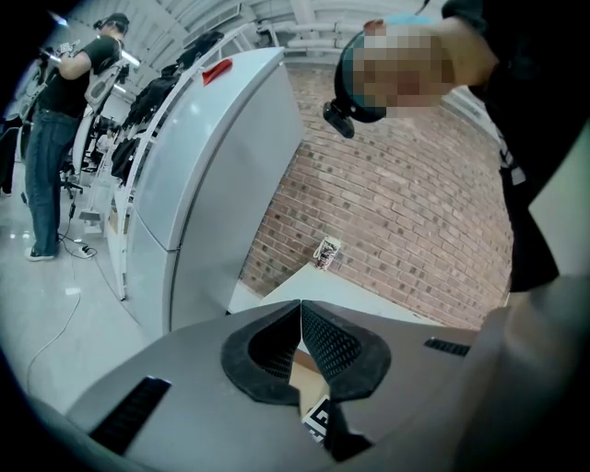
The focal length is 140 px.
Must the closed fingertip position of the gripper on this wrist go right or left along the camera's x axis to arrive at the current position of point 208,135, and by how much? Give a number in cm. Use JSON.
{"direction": "left", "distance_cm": 26.1}

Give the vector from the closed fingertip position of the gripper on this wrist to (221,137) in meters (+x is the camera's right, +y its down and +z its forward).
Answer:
(-0.243, -0.353, 0.241)

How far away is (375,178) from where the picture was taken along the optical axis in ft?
2.420

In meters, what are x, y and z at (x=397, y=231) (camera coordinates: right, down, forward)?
(0.577, -0.012, 0.704)

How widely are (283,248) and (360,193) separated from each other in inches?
22.77

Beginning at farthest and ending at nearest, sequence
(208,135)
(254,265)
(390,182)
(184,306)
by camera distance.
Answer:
(254,265)
(390,182)
(184,306)
(208,135)

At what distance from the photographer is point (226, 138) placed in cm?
36.6

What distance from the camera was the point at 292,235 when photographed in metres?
0.859

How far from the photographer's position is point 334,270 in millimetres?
792

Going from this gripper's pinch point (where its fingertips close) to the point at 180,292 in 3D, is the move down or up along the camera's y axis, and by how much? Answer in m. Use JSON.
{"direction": "down", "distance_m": 0.187}

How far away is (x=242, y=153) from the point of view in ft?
1.510

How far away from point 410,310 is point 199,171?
4.047ft

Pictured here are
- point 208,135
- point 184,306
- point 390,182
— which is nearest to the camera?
point 208,135

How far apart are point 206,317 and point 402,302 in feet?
3.921

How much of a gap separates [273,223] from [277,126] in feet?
1.814

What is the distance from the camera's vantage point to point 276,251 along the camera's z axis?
884 mm

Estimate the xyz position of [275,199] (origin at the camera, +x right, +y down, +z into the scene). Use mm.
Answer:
(-147, -226, 892)

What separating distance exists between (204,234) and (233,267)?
0.357 m

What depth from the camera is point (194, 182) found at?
0.344 metres

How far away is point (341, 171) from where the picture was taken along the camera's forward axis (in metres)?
0.790

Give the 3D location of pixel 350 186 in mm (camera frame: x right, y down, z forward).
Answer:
(316, -282, 776)

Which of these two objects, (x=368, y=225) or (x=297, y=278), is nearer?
(x=297, y=278)

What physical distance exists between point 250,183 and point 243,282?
700 mm

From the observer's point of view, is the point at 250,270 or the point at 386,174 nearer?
the point at 386,174

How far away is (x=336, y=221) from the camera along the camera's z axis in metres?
0.794

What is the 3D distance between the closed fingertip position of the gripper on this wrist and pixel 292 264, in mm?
758

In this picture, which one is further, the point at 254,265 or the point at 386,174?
the point at 254,265
